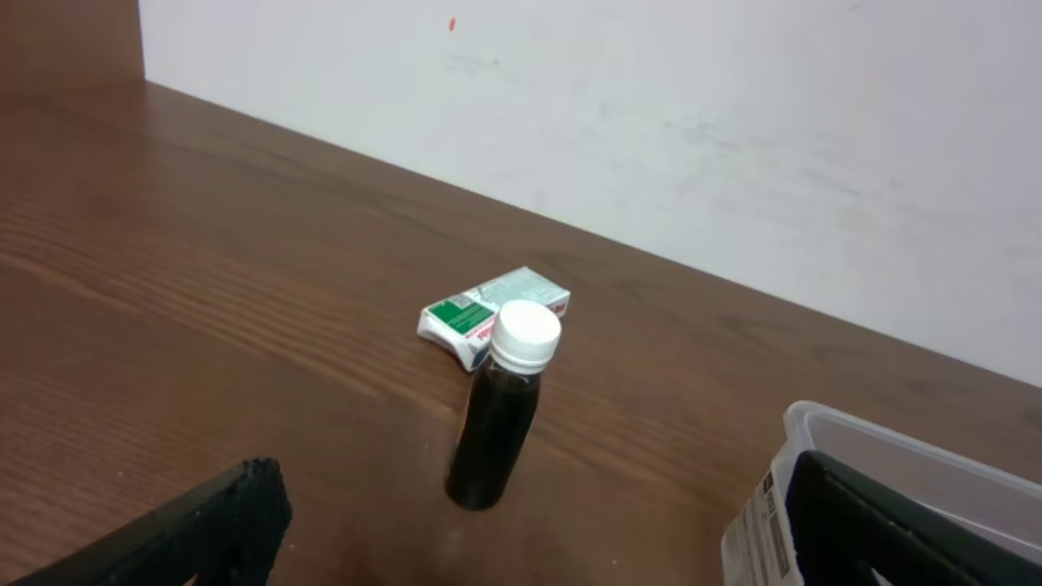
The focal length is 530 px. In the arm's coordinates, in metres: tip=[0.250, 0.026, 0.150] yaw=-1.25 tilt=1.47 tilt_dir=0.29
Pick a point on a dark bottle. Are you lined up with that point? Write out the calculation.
Dark bottle: pixel (526, 331)
Going straight down, the gripper lands: below the picture
Offset right in the picture ≈ 0.018 m
Offset up in the picture ≈ 0.125 m
Picture right, in the arm's axes = (cos(yaw), sin(yaw)) = (cos(-1.25), sin(-1.25)) = (0.315, -0.949)
Picture up, in the arm's axes = (-sin(yaw), cos(yaw)) = (0.949, 0.315)
Move = offset right × picture right + offset up × picture up = 0.018 × (0.315, -0.949) + 0.125 × (0.949, 0.315) = (0.124, 0.022) m
Target = tip + move = (0.250, 0.026) + (0.124, 0.022) = (0.374, 0.048) m
Length of the move = √(0.124² + 0.022²) = 0.126 m
Lined up (within 0.02 m)? 0.126 ≥ 0.02, so no
